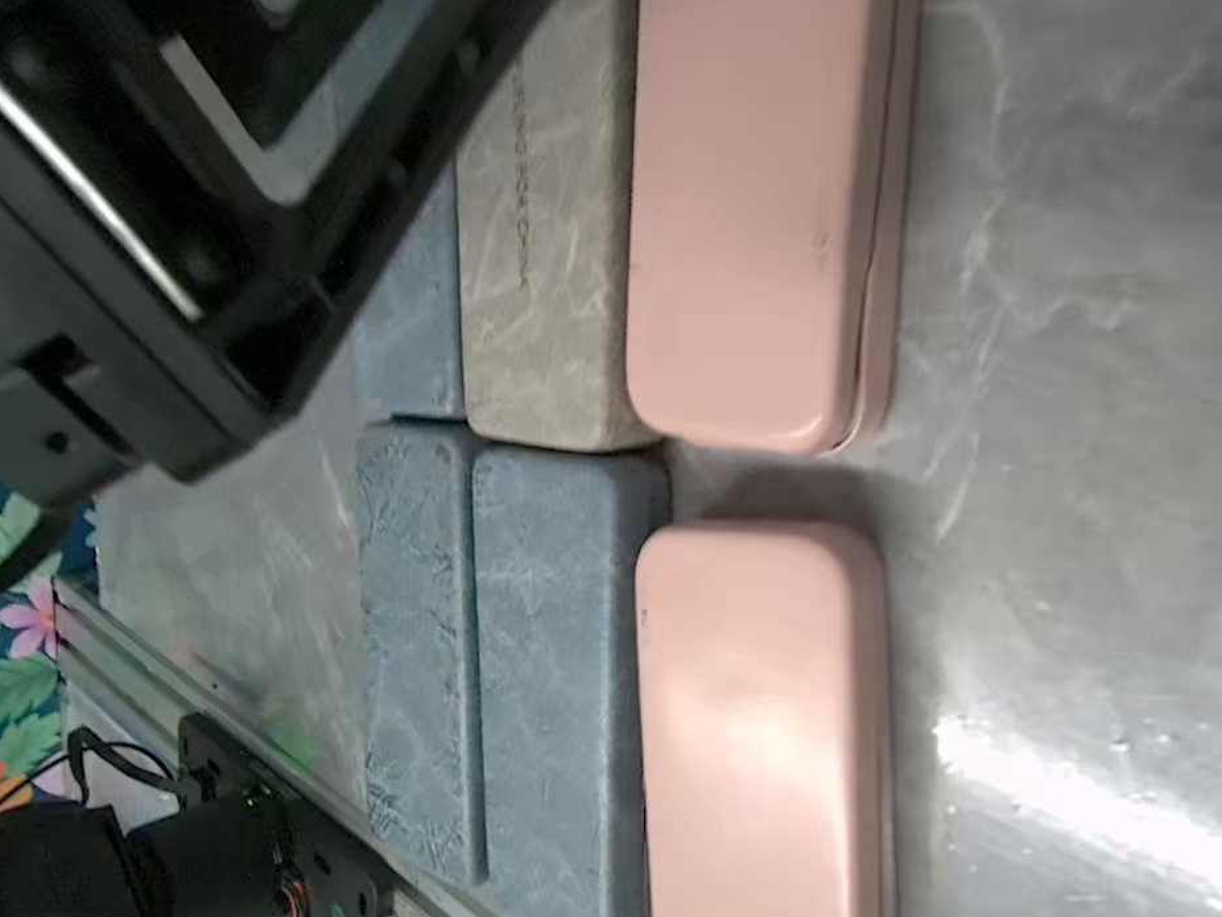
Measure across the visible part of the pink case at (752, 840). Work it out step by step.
Physical size ≈ 6.9 cm
Edge pixels: (648, 844), (887, 837)
Size in the image = √((887 − 648)² + (844 − 837)²) = 239 px
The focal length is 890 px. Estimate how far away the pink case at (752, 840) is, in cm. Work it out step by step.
Depth = focal length × physical size / size in the image = 890 × 6.9 / 239 = 25.7 cm
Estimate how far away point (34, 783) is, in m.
0.69
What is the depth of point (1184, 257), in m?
0.19
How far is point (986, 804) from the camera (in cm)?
23.1
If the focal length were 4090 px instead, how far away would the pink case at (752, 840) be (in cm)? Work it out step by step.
Depth = focal length × physical size / size in the image = 4090 × 6.9 / 239 = 118.1 cm
